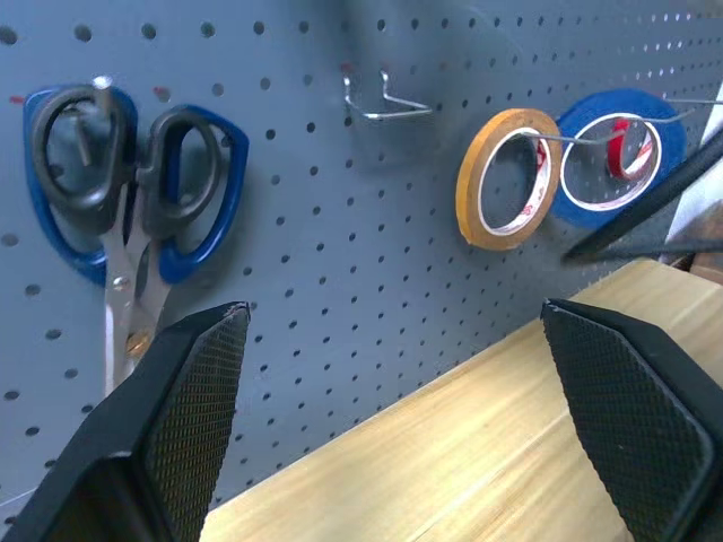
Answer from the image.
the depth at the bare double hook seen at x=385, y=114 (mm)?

262 mm

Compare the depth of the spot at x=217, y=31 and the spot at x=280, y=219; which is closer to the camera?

the spot at x=217, y=31

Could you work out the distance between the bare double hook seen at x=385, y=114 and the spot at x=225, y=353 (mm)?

209 mm

